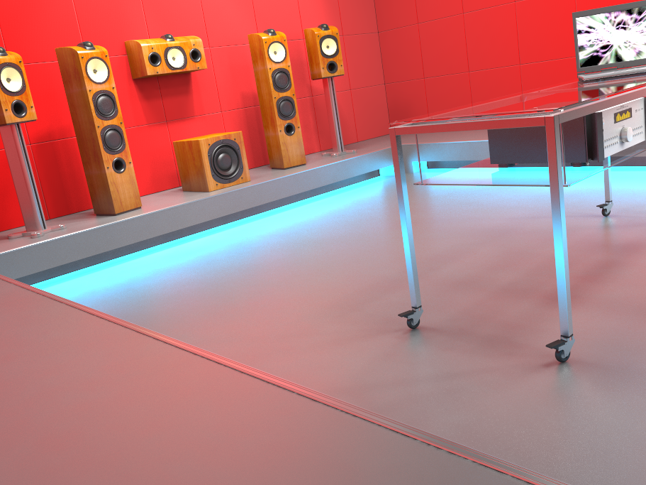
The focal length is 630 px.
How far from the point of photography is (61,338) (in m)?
1.81

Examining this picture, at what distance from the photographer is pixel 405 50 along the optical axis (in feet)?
19.7

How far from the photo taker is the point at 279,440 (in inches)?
43.5

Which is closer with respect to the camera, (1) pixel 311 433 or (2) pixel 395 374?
(1) pixel 311 433

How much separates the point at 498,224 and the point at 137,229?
2.08 metres

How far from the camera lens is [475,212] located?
360 centimetres

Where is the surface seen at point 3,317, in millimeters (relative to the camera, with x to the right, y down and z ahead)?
(-1068, 251, 2109)

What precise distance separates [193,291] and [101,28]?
7.78ft

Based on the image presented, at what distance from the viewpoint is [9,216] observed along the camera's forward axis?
158 inches

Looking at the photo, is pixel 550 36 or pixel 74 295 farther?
pixel 550 36

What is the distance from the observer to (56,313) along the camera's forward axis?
206cm

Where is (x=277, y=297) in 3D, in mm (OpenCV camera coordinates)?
(-192, 234, 2663)

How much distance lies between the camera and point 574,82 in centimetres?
256

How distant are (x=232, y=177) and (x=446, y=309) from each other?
98.8 inches

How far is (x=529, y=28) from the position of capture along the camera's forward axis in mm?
5060

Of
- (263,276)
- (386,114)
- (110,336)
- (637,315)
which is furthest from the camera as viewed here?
(386,114)

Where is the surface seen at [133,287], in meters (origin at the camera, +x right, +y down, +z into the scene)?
(-0.95, 0.22, 3.18)

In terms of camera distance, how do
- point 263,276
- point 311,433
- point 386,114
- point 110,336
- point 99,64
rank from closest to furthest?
point 311,433 < point 110,336 < point 263,276 < point 99,64 < point 386,114

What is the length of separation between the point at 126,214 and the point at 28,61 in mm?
1201

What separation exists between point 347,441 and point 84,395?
67 centimetres

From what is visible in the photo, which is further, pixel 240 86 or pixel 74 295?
pixel 240 86

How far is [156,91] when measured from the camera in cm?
462

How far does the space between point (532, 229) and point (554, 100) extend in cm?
135
